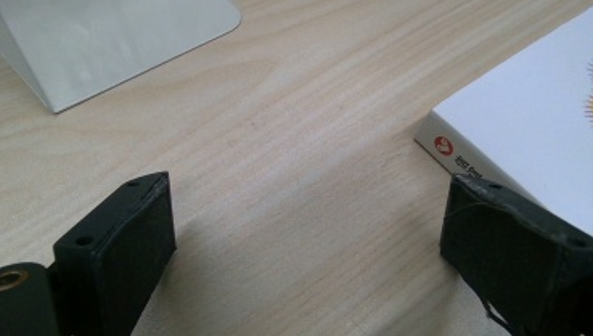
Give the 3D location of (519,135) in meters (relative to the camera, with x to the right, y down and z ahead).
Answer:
(0.065, -0.009, 0.104)

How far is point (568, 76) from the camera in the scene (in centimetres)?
11.6

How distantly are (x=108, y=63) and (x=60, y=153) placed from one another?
4.2 cm

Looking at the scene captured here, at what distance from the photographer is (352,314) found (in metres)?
0.094

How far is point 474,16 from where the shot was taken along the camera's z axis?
15.5 cm

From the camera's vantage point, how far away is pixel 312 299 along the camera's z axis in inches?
3.76

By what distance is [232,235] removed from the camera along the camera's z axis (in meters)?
0.103

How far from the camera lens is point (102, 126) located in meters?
0.120

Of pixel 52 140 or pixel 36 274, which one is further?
pixel 52 140

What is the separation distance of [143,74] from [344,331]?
11.5 cm

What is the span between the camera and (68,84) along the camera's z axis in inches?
5.04

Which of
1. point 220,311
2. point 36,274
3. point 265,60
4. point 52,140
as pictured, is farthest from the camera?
point 265,60

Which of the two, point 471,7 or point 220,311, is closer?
point 220,311

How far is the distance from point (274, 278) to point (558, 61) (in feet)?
0.379

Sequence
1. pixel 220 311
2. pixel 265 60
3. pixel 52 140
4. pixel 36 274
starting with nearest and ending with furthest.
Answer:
pixel 36 274 < pixel 220 311 < pixel 52 140 < pixel 265 60

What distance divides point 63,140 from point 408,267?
0.395 feet

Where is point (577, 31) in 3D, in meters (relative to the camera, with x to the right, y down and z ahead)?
(0.097, -0.047, 0.127)

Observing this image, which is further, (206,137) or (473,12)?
(473,12)

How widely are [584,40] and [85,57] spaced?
18.2cm

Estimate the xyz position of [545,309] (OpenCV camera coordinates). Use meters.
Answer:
(0.045, 0.025, 0.064)

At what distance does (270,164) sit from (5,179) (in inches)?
3.43

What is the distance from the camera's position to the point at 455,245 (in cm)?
8.7

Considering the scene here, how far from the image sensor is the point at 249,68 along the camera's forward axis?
136 millimetres
